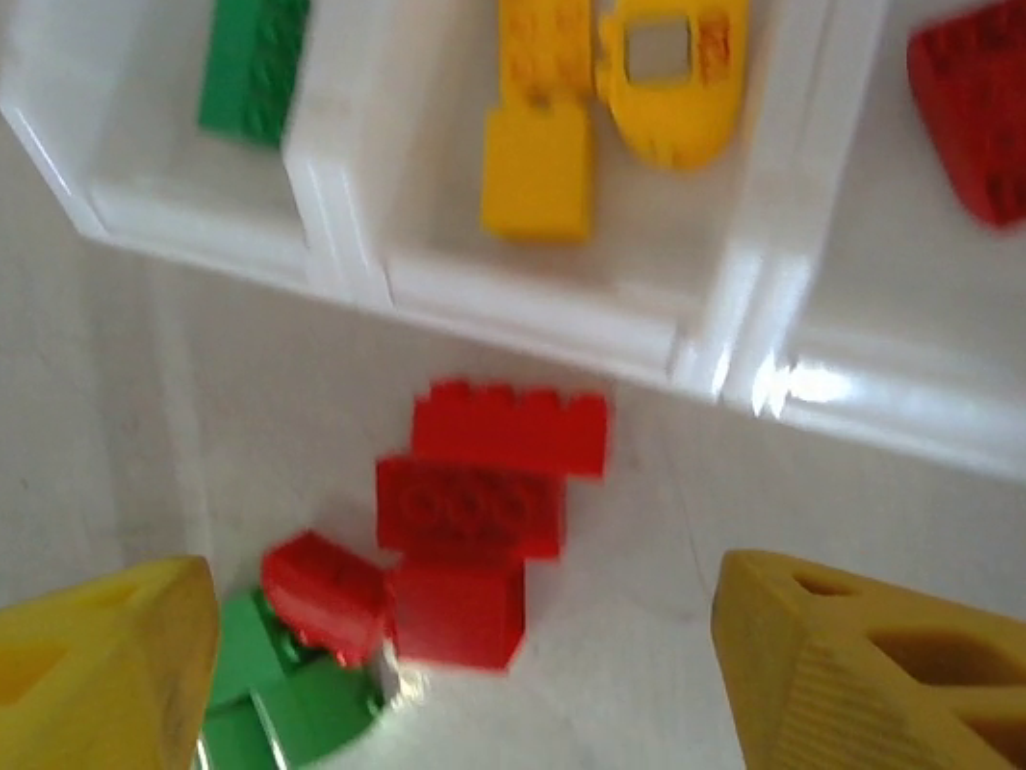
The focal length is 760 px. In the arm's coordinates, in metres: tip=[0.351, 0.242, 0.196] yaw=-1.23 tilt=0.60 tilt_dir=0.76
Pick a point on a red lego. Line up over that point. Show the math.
Red lego: at (994, 106)
Spot straight below the gripper: (588, 459)
Offset right in the image ~ 0.115 m
Offset up in the image ~ 0.100 m
Image right, in the arm's axes = (cos(yaw), sin(yaw)) = (cos(-1.23), sin(-1.23)) = (0.334, -0.942)
Image up, in the arm's axes = (-sin(yaw), cos(yaw)) = (0.942, 0.334)
Move = offset right * image right + offset up * image up = 0.115 * (0.334, -0.942) + 0.100 * (0.942, 0.334) = (0.133, -0.075) m
New position = tip + move = (0.351, 0.242) + (0.133, -0.075) = (0.484, 0.167) m
Distance to move = sqrt(0.133**2 + (-0.075)**2) = 0.153 m
Lined up before the move (within 0.02 m)? 0.153 >= 0.02, so no
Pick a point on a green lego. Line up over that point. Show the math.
Green lego: at (253, 49)
Spot straight below the gripper: (588, 459)
Offset right in the image ~ -0.115 m
Offset up in the image ~ 0.144 m
Image right, in the arm's axes = (cos(yaw), sin(yaw)) = (cos(-1.23), sin(-1.23)) = (0.334, -0.942)
Image up, in the arm's axes = (-sin(yaw), cos(yaw)) = (0.942, 0.334)
Move = offset right * image right + offset up * image up = -0.115 * (0.334, -0.942) + 0.144 * (0.942, 0.334) = (0.097, 0.156) m
New position = tip + move = (0.351, 0.242) + (0.097, 0.156) = (0.448, 0.398) m
Distance to move = sqrt(0.097**2 + 0.156**2) = 0.184 m
Lined up before the move (within 0.02 m)? 0.184 >= 0.02, so no
